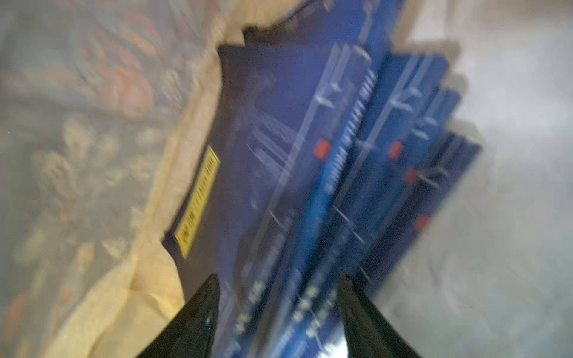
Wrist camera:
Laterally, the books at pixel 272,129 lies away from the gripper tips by 5 millimeters to the left.
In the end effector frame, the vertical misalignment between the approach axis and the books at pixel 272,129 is 61 millimeters up.
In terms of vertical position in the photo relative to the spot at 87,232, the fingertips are further down.
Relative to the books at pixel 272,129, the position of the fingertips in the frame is lower.
